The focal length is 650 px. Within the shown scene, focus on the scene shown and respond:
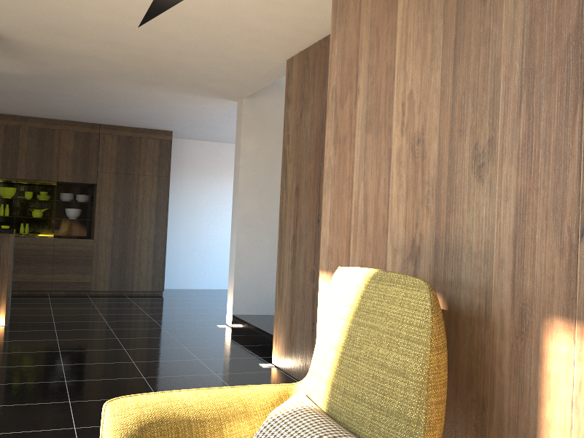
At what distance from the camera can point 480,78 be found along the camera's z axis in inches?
74.1

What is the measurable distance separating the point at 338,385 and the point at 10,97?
25.3 feet

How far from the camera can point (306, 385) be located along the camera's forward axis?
216 cm

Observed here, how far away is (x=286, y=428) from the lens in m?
1.83

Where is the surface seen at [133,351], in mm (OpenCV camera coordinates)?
(-1457, 1216, 5992)

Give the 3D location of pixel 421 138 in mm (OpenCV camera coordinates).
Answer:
(437, -270, 2163)

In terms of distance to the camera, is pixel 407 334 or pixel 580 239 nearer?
pixel 580 239

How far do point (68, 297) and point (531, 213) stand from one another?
9047 millimetres

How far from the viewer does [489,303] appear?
5.91 feet

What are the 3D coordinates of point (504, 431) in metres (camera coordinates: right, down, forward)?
(0.57, 0.57, 1.72)

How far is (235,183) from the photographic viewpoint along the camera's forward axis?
7759 millimetres

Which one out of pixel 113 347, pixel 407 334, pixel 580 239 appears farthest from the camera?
pixel 113 347

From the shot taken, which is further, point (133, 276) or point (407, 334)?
point (133, 276)

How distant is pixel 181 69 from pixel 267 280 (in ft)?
8.90

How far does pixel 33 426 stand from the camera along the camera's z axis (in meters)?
3.77

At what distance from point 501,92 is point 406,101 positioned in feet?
1.67

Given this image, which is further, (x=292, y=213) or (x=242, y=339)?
(x=242, y=339)

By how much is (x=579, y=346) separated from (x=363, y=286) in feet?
2.15

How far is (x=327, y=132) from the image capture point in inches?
113

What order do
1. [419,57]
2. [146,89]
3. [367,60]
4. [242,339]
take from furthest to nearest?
1. [146,89]
2. [242,339]
3. [367,60]
4. [419,57]

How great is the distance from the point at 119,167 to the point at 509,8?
30.3ft

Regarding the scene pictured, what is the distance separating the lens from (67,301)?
30.5ft

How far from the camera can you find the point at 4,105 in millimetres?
8970
